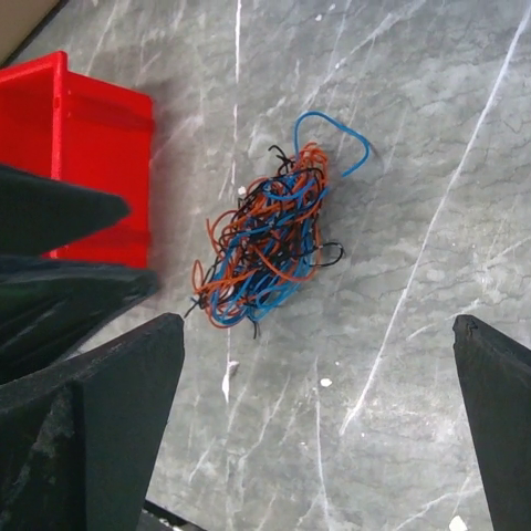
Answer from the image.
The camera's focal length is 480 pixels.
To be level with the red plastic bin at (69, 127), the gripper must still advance 196 mm.
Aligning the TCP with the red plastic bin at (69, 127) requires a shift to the left.
